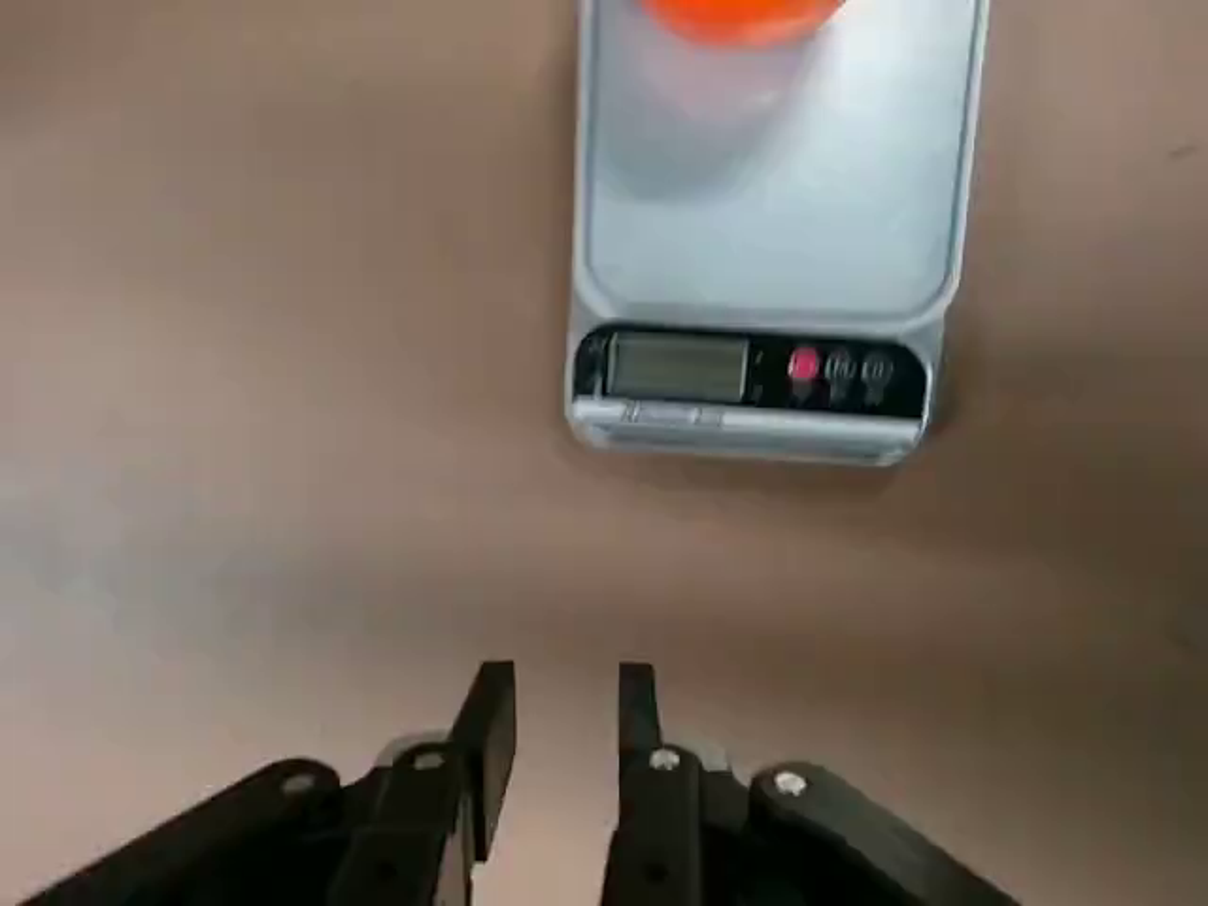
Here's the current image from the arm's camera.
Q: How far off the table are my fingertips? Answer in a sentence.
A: The tips are 174 mm up.
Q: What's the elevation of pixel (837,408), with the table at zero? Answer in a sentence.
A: It's 19 mm up.
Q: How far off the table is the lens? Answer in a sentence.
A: The camera is at 319 mm.
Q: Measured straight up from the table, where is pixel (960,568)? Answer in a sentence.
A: It's 0 mm up.
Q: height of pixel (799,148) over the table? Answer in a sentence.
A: It's 34 mm up.
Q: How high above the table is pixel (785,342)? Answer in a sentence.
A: It's 20 mm up.
